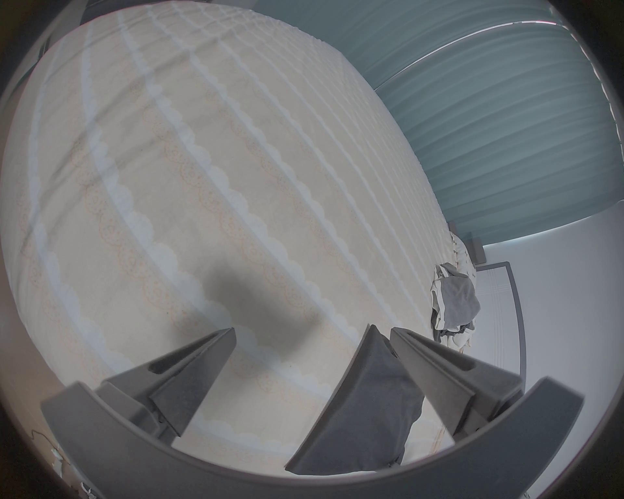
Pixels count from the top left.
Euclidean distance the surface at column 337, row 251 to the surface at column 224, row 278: 13.4 cm
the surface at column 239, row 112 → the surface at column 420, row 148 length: 150.7 cm
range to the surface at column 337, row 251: 20.9 cm
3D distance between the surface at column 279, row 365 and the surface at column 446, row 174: 167.7 cm
